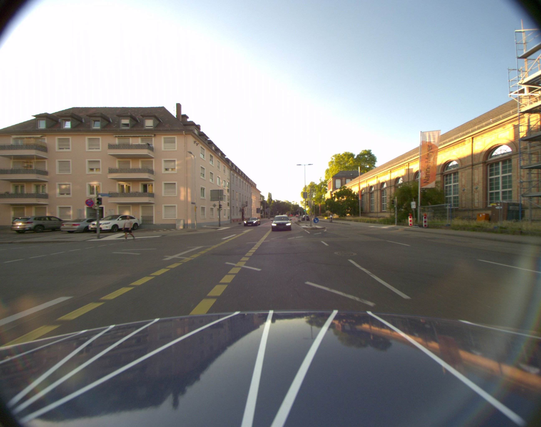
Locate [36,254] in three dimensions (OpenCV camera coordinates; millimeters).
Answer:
(-10843, 1810, 8753)

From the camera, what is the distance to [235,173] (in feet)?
137

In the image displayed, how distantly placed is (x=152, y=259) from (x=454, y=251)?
42.3 feet

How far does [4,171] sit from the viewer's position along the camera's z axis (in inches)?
822

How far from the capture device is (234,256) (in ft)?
25.1

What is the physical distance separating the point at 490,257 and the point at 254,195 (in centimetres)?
5933

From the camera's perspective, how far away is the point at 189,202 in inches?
869

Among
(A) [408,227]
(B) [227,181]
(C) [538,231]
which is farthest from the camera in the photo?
(B) [227,181]

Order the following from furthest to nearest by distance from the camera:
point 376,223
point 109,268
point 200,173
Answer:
point 376,223, point 200,173, point 109,268

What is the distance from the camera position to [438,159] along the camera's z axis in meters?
24.2

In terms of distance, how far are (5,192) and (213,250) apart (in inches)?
1232

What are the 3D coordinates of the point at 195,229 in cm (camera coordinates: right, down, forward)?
(-897, 157, 2227)

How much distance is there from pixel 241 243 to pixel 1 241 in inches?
724

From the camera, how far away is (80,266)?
661cm

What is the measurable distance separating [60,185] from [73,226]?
30.9 ft

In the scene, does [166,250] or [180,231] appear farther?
[180,231]

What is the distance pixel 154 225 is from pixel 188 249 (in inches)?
619

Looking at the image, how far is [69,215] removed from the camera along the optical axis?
22.2m

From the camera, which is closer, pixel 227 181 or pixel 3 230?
pixel 3 230

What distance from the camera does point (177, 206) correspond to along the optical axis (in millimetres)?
22082

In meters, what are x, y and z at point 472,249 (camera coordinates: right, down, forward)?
(9.62, 1.64, 9.11)

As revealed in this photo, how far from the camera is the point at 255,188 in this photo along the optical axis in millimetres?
66028
